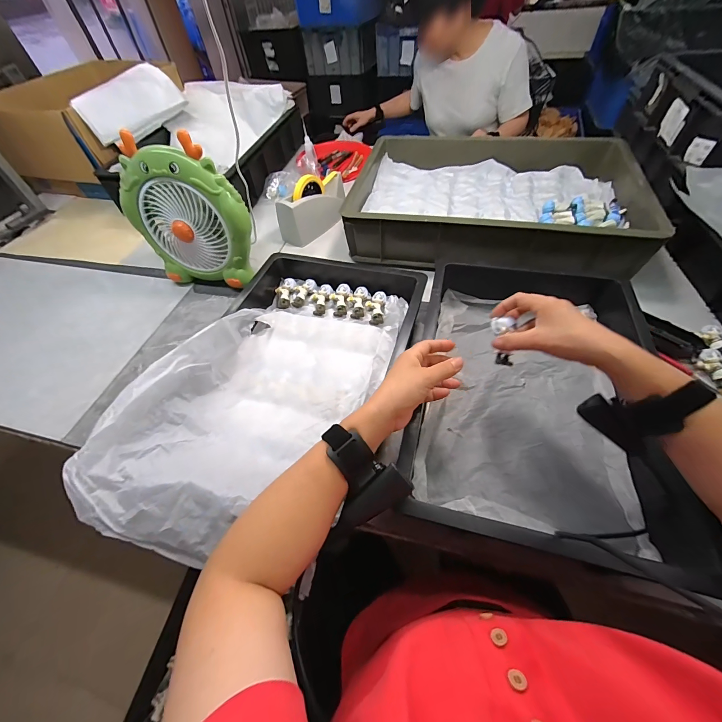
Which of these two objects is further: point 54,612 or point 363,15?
point 363,15

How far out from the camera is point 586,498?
0.392m

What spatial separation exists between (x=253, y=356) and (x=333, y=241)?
0.376m

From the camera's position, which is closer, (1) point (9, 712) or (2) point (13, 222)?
(2) point (13, 222)

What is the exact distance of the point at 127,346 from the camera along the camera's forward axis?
582 millimetres

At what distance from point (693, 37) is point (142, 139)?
184.4cm

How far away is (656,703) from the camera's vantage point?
177mm

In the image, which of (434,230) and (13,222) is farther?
(13,222)

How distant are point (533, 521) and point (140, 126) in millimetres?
1283

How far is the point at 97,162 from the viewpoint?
32.20 inches

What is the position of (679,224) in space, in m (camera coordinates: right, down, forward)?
(0.584, -0.251, 0.574)

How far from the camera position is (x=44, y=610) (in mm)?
1095

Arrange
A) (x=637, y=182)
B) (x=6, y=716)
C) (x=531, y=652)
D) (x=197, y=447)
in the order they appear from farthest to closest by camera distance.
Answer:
(x=6, y=716) > (x=637, y=182) > (x=197, y=447) > (x=531, y=652)

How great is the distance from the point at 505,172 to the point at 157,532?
95.2cm

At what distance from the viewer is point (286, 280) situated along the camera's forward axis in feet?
1.951

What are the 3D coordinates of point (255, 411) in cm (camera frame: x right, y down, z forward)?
(-15.2, 7.2, 45.0)

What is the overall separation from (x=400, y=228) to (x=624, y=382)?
0.457m

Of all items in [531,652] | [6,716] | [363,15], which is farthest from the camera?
[363,15]

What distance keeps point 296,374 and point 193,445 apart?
6.71 inches

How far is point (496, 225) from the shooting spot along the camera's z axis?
0.574m

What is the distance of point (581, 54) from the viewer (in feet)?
6.197

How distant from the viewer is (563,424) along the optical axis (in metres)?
0.450

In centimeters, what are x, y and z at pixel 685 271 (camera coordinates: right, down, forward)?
(59.0, -16.4, 56.9)
